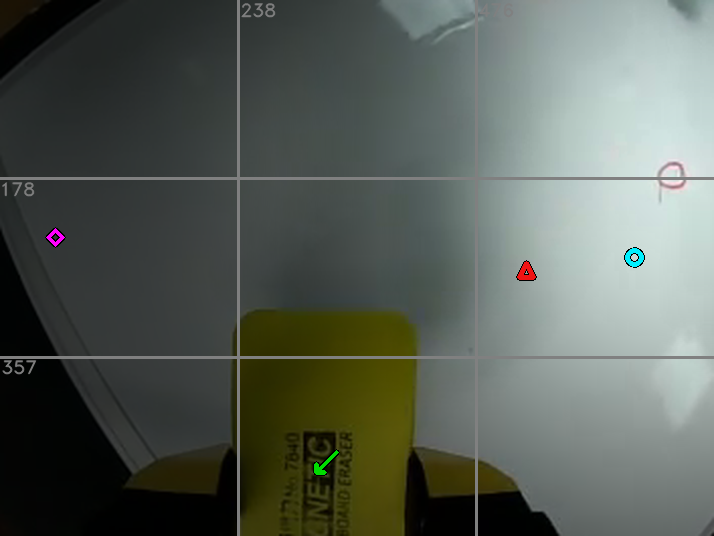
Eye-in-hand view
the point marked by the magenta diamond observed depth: 189 mm.
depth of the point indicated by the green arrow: 91 mm.
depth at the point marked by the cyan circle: 216 mm.
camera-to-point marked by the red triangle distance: 209 mm.
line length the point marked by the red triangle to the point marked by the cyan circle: 79 mm.
